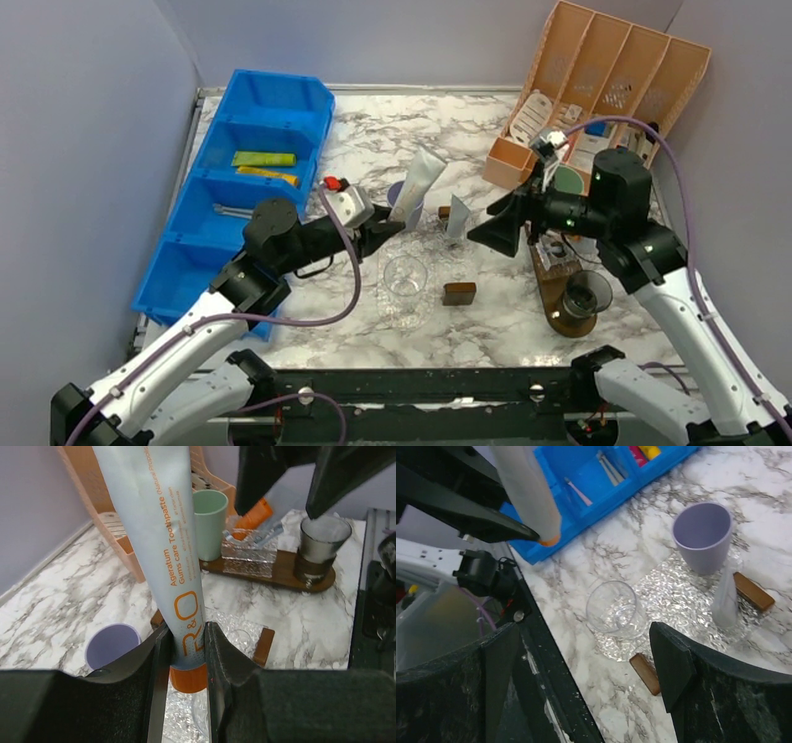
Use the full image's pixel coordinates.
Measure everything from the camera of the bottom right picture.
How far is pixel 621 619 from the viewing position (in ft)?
1.484

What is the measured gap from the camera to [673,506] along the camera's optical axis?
490 millimetres

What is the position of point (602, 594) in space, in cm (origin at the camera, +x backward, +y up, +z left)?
(-40.9, 0.1, -1.2)

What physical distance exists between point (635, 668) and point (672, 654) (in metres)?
0.241

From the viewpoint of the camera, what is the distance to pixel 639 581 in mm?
465

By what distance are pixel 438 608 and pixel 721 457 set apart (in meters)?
0.856

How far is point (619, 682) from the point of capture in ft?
1.366

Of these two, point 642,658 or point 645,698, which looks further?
point 645,698

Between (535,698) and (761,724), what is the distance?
0.484 m

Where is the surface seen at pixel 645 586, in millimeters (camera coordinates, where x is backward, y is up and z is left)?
(-456, 18, -93)

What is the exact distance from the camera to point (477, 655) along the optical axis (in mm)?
94

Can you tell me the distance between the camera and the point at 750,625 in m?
0.356

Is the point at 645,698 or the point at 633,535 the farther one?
the point at 633,535

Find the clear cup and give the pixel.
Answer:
[612, 610]

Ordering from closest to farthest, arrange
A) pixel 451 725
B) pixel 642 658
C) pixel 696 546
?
pixel 451 725 < pixel 642 658 < pixel 696 546

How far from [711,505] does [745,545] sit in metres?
0.115

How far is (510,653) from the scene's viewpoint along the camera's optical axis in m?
0.130

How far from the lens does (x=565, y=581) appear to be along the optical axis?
1.808 ft
